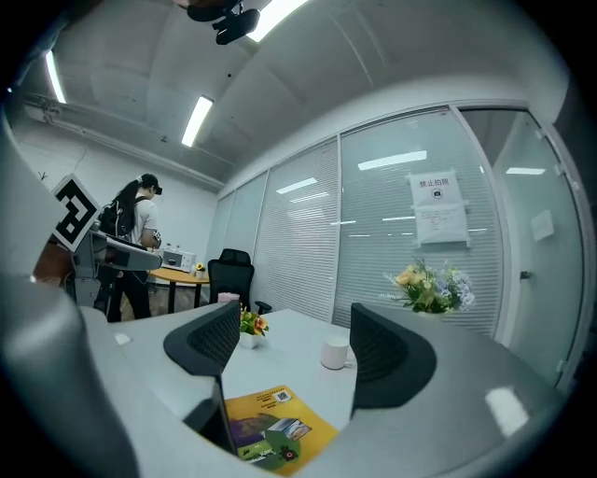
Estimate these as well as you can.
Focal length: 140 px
How far does the camera sit from the surface at (268, 212)? 166.7 cm
Looking at this photo, what's the depth of the surface at (342, 229)? 102.1 cm
please estimate depth for the surface at (400, 178) 80.6 cm
The surface at (263, 194) from the surface at (169, 275), distance? 146.4 cm
Need to know the nearer one: the surface at (270, 251) or the surface at (418, 147). the surface at (418, 147)
What's the distance to the surface at (263, 194) from the camera position? 181.9 cm
